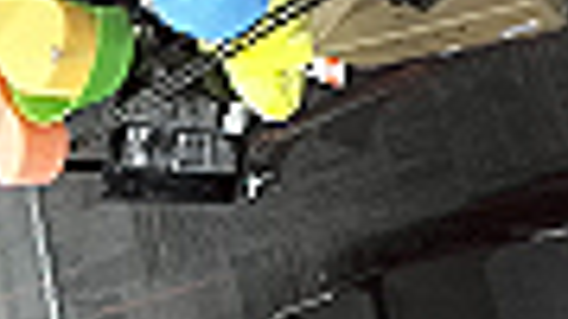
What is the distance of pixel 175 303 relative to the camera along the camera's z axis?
5.004 ft

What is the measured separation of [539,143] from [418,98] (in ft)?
0.80

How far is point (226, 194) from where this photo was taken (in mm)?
1056

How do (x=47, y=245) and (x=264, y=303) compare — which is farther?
(x=47, y=245)

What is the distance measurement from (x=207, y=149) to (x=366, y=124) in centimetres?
34.0

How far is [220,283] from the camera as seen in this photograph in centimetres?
141.0

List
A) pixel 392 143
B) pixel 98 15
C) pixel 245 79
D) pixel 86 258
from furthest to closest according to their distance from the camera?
pixel 86 258 > pixel 392 143 > pixel 245 79 > pixel 98 15

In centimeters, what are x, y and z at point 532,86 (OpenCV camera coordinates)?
(42.6, -12.5, 93.4)

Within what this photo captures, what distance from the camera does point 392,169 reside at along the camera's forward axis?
110.3 cm

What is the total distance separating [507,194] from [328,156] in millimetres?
390

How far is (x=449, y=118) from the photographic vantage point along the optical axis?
1.03 meters

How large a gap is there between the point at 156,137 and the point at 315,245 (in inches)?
17.76

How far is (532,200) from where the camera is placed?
36.67 inches

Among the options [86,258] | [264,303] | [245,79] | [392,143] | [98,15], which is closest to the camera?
[98,15]

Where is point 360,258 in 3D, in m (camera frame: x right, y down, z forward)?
(0.161, 0.207, 1.149)

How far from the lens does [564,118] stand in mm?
899

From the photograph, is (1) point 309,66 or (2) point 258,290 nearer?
(1) point 309,66

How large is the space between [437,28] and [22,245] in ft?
5.81

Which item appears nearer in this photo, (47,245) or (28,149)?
(28,149)

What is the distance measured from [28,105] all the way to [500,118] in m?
0.74

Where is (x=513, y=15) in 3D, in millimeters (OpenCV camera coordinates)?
(281, -175, 671)

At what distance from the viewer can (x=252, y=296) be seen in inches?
52.79

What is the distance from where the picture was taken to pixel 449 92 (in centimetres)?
102.9
